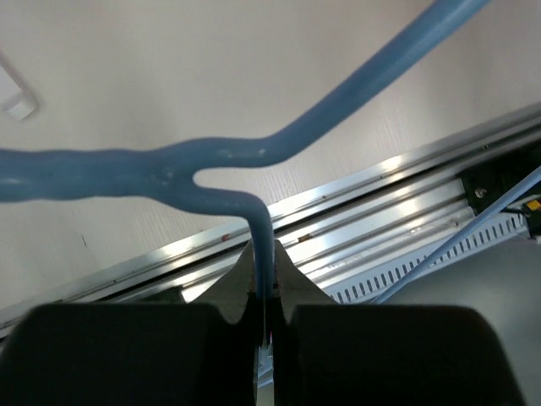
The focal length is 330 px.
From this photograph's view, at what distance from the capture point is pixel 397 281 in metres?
0.46

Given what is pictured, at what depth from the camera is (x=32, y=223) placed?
0.39 m

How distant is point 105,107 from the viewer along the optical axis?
0.39 m

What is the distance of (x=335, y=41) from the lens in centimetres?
41.8

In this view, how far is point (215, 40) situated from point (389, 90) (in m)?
0.23

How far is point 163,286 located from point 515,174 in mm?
489

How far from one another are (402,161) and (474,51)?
182 mm

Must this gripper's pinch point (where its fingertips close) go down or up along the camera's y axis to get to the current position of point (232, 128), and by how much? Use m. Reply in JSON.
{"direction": "up", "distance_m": 0.116}

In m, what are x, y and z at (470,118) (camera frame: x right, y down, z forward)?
(0.277, -0.121, 0.455)

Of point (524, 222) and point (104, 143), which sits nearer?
point (104, 143)

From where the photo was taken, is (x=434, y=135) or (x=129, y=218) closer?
(x=129, y=218)

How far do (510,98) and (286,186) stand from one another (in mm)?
344

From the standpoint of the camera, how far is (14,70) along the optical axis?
1.214 ft

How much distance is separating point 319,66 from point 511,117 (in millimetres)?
289

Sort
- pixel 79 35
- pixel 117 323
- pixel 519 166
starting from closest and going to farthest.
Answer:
pixel 117 323 → pixel 79 35 → pixel 519 166

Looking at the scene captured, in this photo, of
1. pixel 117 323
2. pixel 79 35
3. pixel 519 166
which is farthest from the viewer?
pixel 519 166

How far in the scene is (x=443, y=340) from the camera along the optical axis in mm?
32

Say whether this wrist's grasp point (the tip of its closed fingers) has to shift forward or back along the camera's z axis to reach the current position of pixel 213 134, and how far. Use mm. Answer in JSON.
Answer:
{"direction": "forward", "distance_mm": 259}

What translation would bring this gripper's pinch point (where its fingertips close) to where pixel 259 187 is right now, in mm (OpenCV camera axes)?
(-13, -43, 273)

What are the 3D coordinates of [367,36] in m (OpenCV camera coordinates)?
(0.124, -0.219, 0.424)

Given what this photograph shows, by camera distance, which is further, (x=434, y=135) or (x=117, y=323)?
(x=434, y=135)

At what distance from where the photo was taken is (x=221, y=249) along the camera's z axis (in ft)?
1.39

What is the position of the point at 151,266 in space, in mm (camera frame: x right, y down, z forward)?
(-151, 75, 412)

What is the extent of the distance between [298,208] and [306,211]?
11 mm

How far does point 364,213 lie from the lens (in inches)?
17.52

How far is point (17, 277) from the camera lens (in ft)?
1.28

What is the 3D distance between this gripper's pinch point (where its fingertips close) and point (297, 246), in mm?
291
